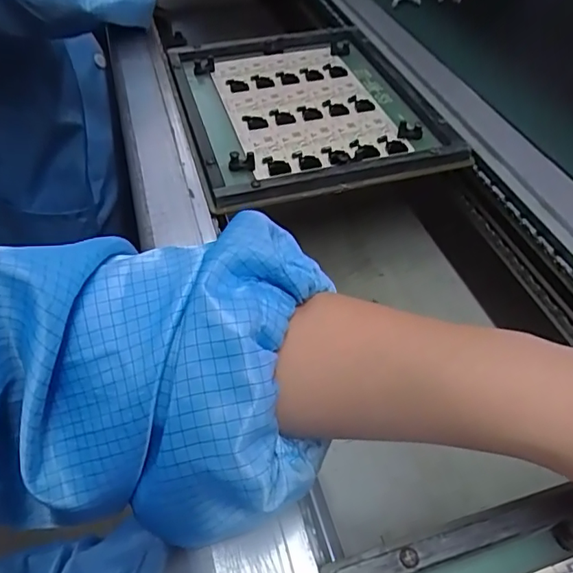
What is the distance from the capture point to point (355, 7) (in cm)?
59.8

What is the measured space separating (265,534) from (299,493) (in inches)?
1.01

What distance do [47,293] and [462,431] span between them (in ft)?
0.513

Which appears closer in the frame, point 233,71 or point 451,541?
point 451,541

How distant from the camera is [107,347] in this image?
7.97 inches

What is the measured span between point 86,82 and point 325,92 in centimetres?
44.0

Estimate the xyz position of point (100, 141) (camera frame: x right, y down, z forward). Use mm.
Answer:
(-257, -200, 706)

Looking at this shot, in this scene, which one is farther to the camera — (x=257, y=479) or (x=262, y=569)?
(x=262, y=569)

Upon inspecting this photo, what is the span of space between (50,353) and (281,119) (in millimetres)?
303

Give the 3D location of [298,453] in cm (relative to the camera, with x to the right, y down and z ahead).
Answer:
(0.5, 7.0, 21.4)

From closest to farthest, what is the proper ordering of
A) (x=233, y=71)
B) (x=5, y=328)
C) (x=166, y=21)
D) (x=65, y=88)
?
(x=5, y=328), (x=233, y=71), (x=65, y=88), (x=166, y=21)

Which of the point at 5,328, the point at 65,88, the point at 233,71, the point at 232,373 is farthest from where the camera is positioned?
the point at 65,88

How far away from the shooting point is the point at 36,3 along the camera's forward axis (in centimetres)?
45.1

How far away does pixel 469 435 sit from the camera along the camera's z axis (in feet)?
0.604

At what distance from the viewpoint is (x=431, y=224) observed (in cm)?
50.0

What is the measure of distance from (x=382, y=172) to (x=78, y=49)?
1.724 feet

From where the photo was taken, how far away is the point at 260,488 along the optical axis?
179mm

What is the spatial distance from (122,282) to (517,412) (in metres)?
0.158

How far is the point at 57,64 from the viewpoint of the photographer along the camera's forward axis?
1.881 feet

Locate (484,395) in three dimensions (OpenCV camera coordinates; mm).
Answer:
(68, 38, 176)

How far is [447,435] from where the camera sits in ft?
0.623

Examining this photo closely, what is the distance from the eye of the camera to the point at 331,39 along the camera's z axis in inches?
20.24
